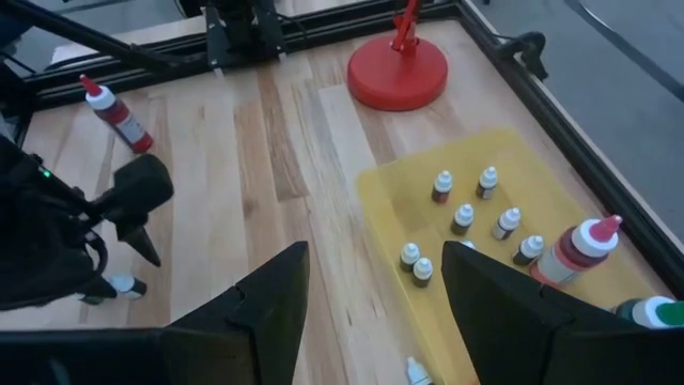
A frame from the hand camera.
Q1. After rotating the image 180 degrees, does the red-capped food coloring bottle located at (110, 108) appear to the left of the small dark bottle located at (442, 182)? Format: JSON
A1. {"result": "no"}

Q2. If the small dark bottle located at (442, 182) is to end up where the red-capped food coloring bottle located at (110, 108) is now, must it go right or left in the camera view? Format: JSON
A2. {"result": "left"}

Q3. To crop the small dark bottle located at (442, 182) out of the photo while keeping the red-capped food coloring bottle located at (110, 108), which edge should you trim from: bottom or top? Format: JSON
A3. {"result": "bottom"}

